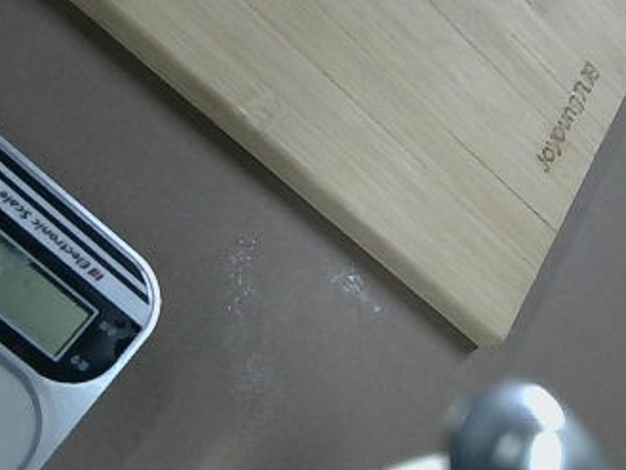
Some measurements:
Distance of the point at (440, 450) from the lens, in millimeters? About 362 millimeters.
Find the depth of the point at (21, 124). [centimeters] Its depth is about 31.6 centimeters.
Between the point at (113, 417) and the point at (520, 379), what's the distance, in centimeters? It comes to 18.4 centimeters.
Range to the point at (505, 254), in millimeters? Maybe 383 millimeters.
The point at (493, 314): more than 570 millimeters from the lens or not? No
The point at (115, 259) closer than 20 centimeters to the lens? No
